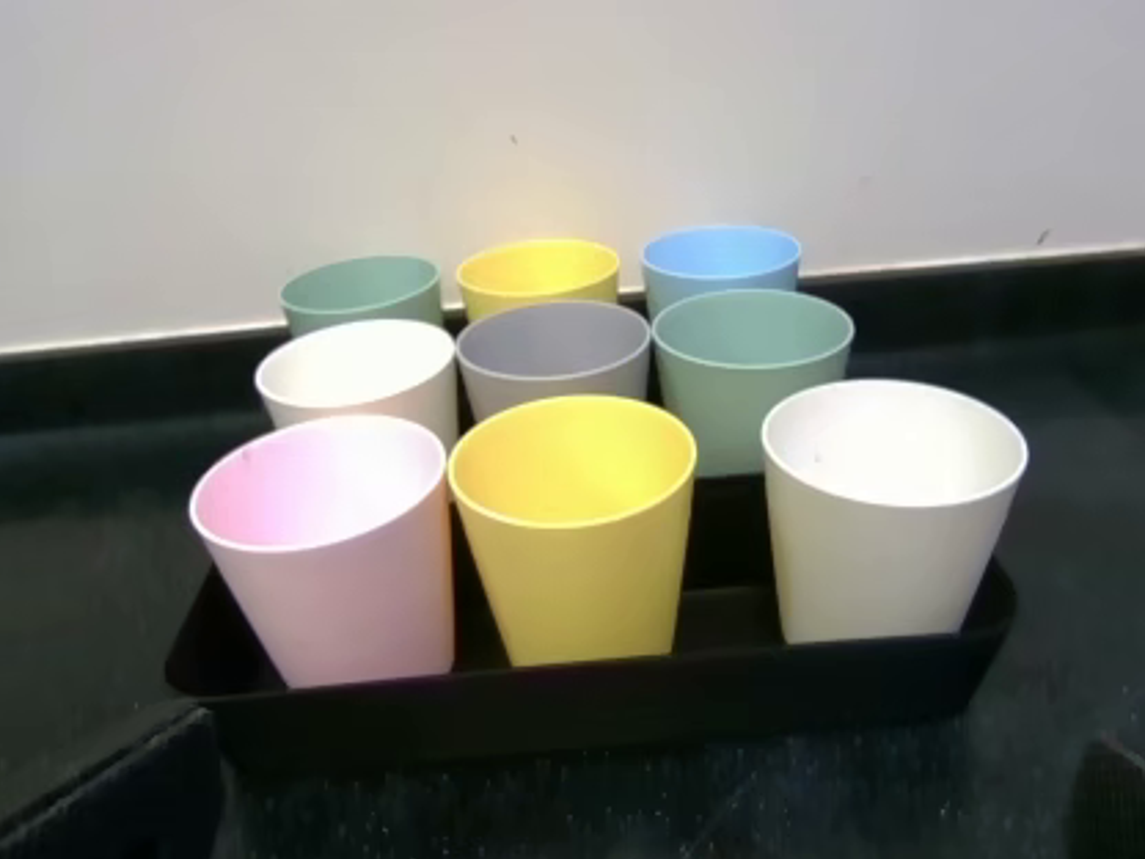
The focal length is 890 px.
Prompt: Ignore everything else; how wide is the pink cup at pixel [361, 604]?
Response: 7.0 cm

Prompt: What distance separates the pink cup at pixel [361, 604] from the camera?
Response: 27.2 cm

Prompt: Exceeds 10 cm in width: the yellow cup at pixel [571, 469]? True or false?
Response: False

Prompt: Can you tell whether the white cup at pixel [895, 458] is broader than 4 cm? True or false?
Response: True

